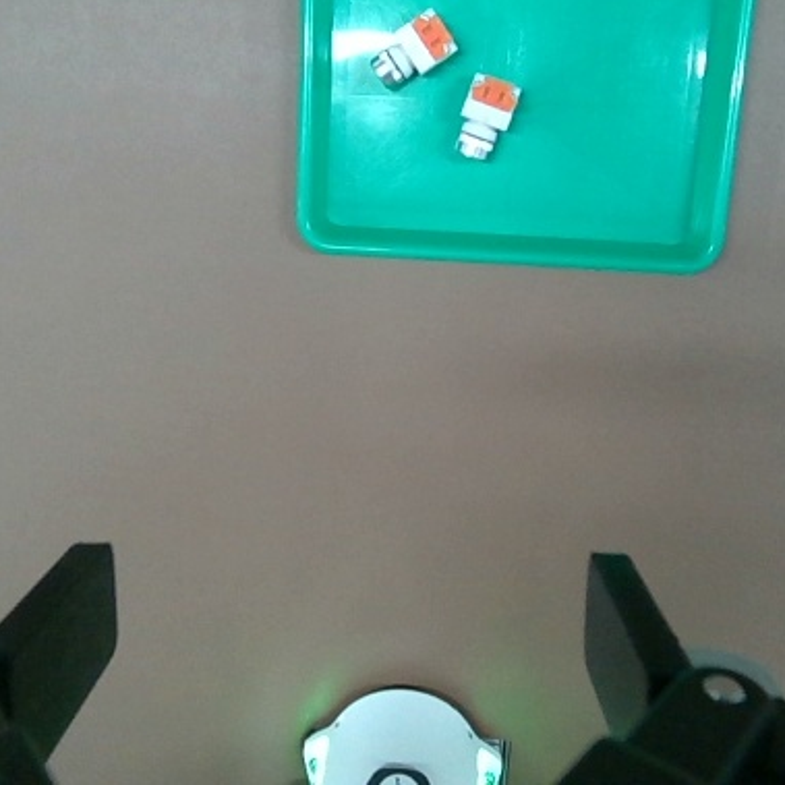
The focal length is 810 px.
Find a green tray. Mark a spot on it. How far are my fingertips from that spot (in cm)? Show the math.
Where the fingertips would meet: pixel (351, 600), depth ≈ 16.4 cm
Green tray: pixel (520, 253), depth ≈ 64.5 cm
Forward = object depth - fingertip depth = 64.5 - 16.4 = 48.1 cm
Right of the fingertips ≈ 10.5 cm
Down from the fingertips ≈ -9.7 cm
Distance = √(forward² + right² + down²) = √(48.1² + 10.5² + (-9.7)²) = 50.2 cm
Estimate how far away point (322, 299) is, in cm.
68.2
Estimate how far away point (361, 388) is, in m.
0.697
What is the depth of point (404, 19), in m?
0.631
